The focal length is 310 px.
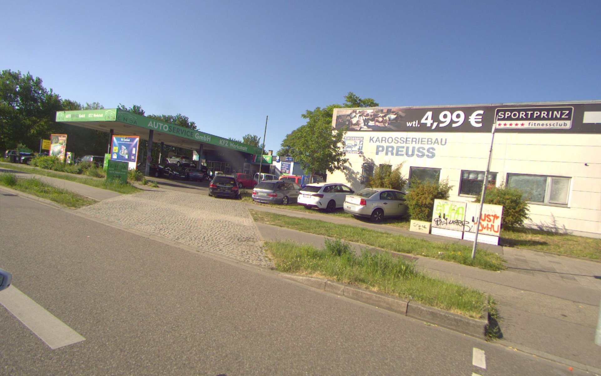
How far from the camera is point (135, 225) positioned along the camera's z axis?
29.7 ft

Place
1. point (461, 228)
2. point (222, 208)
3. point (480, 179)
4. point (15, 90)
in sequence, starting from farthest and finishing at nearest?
point (15, 90) → point (480, 179) → point (222, 208) → point (461, 228)

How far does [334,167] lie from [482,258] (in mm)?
10909

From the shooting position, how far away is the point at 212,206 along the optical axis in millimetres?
14549

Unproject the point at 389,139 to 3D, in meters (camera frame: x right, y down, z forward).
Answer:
(5.33, -3.31, 18.84)

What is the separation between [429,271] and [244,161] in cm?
3937

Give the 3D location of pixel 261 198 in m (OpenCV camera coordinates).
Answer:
(-2.29, 0.10, 17.48)

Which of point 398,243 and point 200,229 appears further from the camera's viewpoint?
point 398,243

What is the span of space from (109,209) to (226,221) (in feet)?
14.7

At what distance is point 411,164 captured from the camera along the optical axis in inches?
713

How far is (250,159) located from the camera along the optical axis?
4359 cm

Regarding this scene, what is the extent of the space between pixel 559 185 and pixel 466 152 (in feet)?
14.0

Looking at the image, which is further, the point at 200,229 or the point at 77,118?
the point at 77,118

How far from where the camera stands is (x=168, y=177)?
105ft

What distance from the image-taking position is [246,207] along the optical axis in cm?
1559

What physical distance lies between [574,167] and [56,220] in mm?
20306

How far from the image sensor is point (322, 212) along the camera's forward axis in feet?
53.8

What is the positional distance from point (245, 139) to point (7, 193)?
67.7 m

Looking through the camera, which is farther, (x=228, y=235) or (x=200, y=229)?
(x=200, y=229)

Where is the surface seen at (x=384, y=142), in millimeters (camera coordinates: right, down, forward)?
(5090, -3186, 18974)

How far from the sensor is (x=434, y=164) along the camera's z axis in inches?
686

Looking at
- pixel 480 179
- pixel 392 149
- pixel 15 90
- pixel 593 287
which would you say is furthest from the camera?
pixel 15 90

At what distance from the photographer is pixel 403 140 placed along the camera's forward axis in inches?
724
